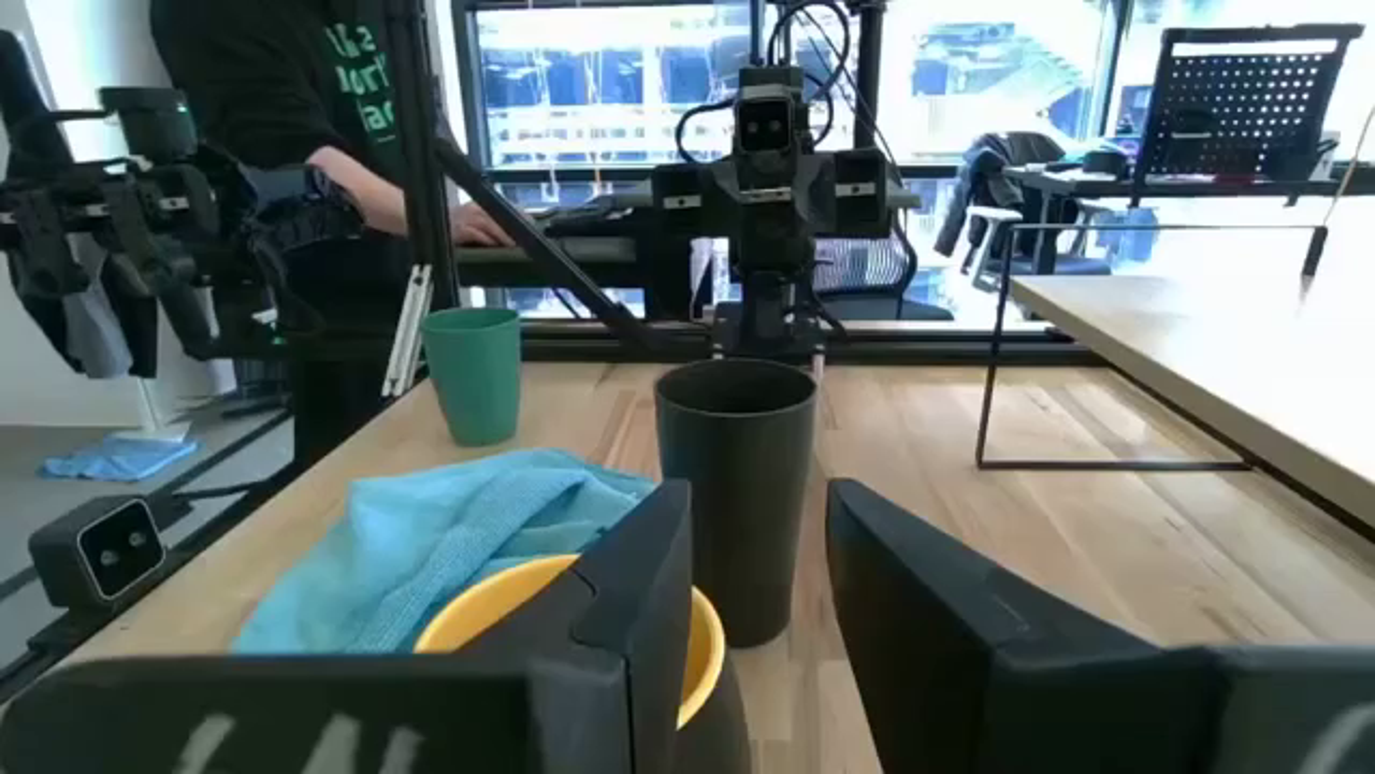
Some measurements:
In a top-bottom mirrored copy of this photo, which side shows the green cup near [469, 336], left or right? left
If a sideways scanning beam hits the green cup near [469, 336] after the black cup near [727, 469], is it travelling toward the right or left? left
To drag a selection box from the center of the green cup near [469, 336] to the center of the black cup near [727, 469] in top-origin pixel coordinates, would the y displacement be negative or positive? positive
